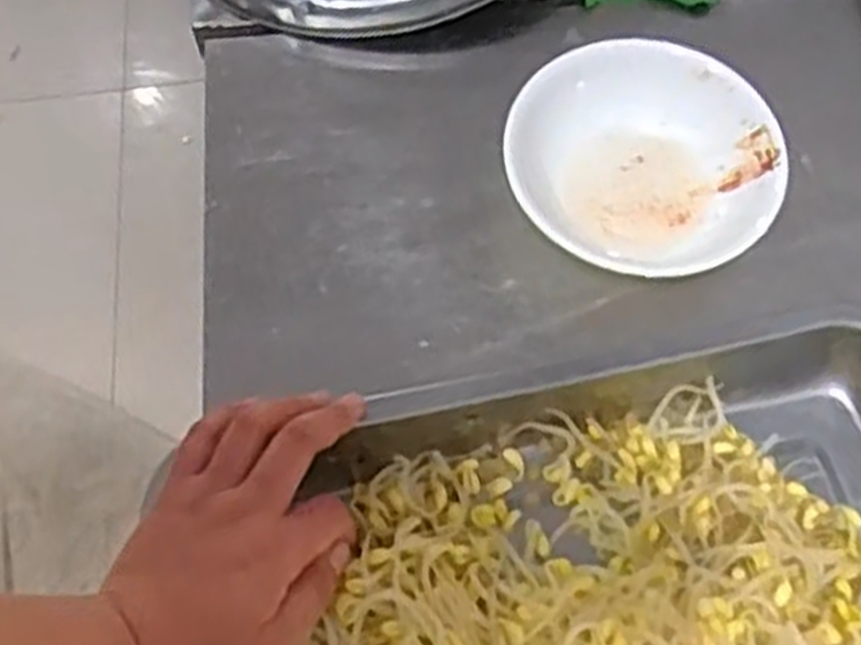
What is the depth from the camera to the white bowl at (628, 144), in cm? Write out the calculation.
Edges: (503, 158), (789, 160)
Physical span across the line of sight ≈ 16.4 cm
Span in the image = √((789 - 503)² + (160 - 158)²) = 286 px
Focal length ≈ 1060 px
Depth = focal length · physical span / span in the image = 1060 · 16.4 / 286 = 60.8 cm
